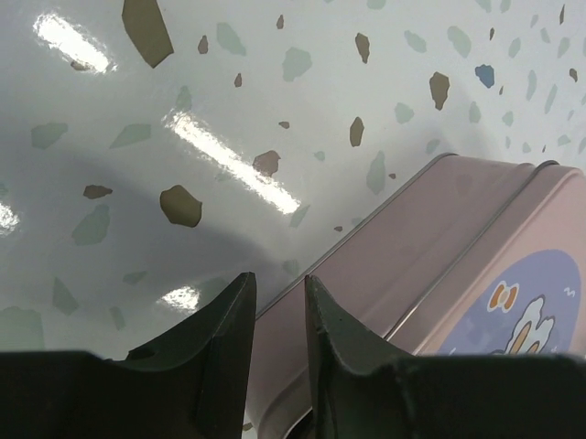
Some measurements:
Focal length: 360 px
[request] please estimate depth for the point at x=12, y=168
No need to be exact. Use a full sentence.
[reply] The point at x=12, y=168 has a depth from the camera of 11 cm.
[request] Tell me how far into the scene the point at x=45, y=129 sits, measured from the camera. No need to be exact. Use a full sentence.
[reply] In camera coordinates, the point at x=45, y=129 has a depth of 11 cm.
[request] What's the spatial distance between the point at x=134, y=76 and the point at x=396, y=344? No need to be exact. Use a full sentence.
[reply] Taking depth into account, the point at x=134, y=76 and the point at x=396, y=344 are 13 cm apart.
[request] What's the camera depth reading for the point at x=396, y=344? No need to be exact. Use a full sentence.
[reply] The point at x=396, y=344 has a depth from the camera of 13 cm.
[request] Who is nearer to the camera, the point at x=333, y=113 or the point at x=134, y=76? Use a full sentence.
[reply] Checking the point at x=333, y=113 against the point at x=134, y=76, the one with less depth is the point at x=134, y=76.
